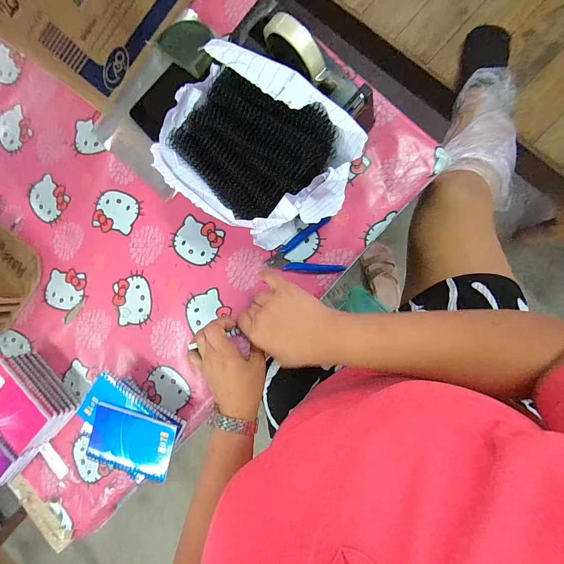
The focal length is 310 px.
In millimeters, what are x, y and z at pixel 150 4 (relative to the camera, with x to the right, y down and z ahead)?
(-194, -410, 453)

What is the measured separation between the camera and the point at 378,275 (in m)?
1.095

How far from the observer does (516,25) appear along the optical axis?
28.02 inches

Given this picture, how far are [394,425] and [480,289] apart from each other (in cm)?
29.9

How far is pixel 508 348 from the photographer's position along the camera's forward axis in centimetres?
27.5

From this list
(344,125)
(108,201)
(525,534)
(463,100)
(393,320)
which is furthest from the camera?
(463,100)

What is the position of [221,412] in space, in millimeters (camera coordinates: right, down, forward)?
(-73, 159, 375)

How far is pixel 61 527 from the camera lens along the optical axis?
0.529 metres

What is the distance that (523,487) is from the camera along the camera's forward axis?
162mm

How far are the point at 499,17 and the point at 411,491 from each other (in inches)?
40.00

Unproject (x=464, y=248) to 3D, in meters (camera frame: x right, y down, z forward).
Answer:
(0.267, -0.049, 0.449)

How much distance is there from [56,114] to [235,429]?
2.014 ft

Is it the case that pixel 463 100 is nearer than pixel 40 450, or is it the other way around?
pixel 40 450

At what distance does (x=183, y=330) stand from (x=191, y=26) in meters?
0.480

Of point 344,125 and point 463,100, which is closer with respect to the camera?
point 344,125

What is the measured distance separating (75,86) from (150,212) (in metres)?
0.203

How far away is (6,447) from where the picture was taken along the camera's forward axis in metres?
0.493

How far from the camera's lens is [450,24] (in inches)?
28.80

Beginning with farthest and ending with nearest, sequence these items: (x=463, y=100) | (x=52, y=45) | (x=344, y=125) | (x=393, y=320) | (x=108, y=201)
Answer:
(x=463, y=100) → (x=108, y=201) → (x=52, y=45) → (x=344, y=125) → (x=393, y=320)

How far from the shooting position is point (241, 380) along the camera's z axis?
37.2 centimetres

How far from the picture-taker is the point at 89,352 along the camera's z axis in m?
0.533

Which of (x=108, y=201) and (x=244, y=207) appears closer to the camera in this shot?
(x=244, y=207)

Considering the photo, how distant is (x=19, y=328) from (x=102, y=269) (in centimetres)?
19.8
